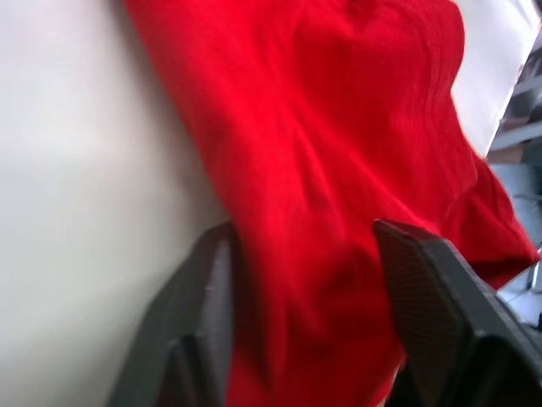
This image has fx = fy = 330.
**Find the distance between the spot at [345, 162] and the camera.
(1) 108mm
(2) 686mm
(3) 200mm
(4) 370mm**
1

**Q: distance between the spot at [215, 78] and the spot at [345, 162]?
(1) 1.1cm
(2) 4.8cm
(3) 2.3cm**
2

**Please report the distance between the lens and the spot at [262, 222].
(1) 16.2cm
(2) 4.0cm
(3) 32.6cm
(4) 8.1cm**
4

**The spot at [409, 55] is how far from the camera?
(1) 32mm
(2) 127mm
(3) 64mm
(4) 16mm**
2

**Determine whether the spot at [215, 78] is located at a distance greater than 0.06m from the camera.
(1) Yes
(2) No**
1

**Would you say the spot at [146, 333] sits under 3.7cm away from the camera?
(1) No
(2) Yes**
1

